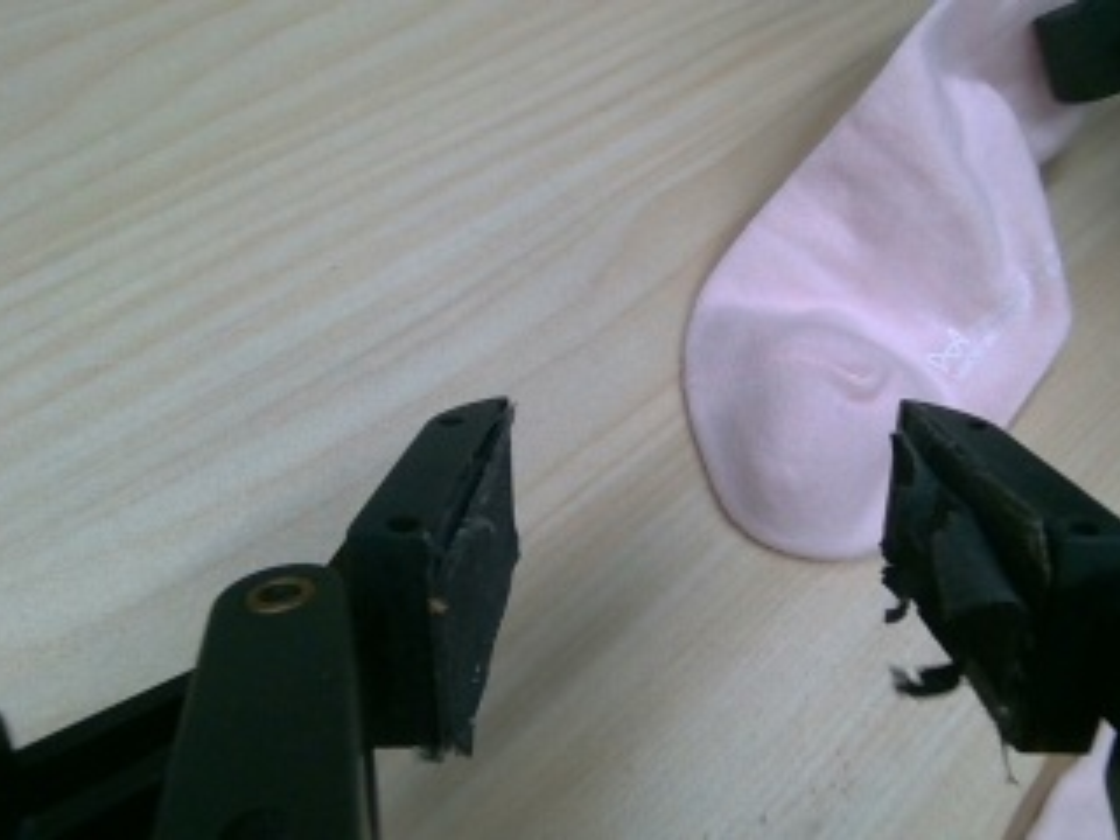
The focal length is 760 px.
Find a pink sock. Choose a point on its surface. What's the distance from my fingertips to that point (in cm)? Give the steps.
Where the fingertips would meet: pixel (702, 470), depth ≈ 11.4 cm
Pink sock: pixel (890, 334), depth ≈ 18.3 cm
Forward = object depth − fingertip depth = 18.3 − 11.4 = 6.9 cm
Right of the fingertips ≈ 5.1 cm
Down from the fingertips ≈ -2.8 cm
Distance = √(forward² + right² + down²) = √(6.9² + 5.1² + (-2.8)²) = 9.0 cm
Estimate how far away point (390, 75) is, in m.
0.185
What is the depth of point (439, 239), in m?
0.171
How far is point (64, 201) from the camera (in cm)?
15.3
